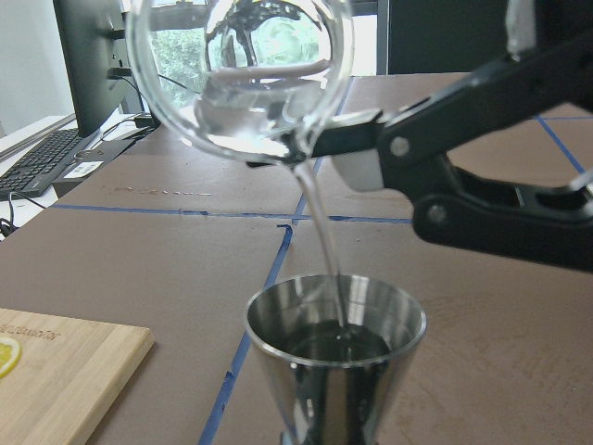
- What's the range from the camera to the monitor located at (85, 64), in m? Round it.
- 0.84 m
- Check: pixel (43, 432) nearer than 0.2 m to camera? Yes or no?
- no
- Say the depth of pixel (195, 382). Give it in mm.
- 365 mm
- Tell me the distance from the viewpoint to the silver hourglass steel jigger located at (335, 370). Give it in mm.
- 149 mm
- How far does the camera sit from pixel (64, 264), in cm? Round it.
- 53 cm
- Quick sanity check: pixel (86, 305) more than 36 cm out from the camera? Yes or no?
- yes
